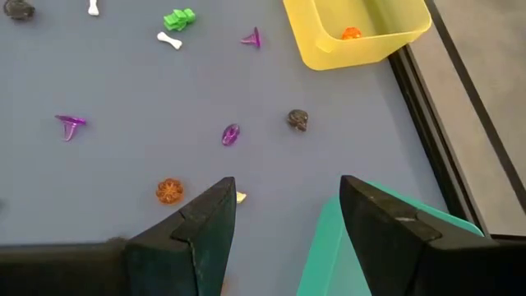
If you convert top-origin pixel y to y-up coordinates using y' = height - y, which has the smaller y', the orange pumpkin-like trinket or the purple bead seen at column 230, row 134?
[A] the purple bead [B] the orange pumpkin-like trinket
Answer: [B]
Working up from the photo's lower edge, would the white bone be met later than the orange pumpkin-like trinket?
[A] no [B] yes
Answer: [B]
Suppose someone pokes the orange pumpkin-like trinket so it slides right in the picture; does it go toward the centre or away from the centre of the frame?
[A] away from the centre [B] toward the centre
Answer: [B]
